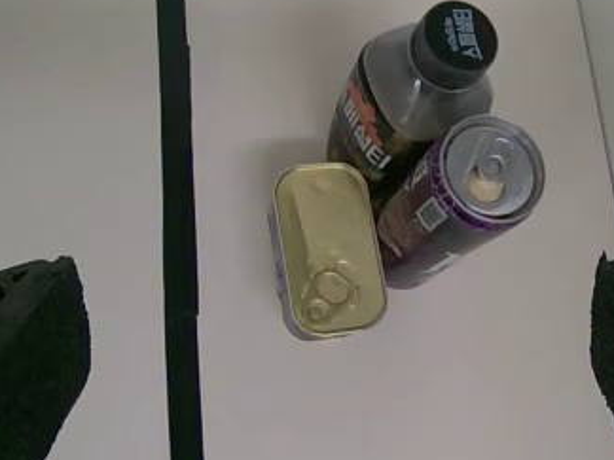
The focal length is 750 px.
What depth would a depth sensor at the camera report for pixel (381, 407)? Answer in cm.
45.6 centimetres
what is distance of pixel (141, 173) to the camera
Answer in cm.
47.1 centimetres
What distance separates pixel (522, 318) from the camera? Answer in cm.
49.1 centimetres
How far away from the viewer does pixel (179, 123) sit? Answer in cm.
48.5 centimetres
Tell me how far into the scene pixel (465, 451) sits, measured from the camera. Answer in cm.
45.8 centimetres
Pixel (381, 407) from pixel (342, 345), distance? Answer in cm.
4.5 centimetres
Distance of pixel (154, 125) from the lens? Answer in cm.
48.1 centimetres
Compute the depth of pixel (342, 345) in camera coordinates. Answer in cm.
46.3 centimetres
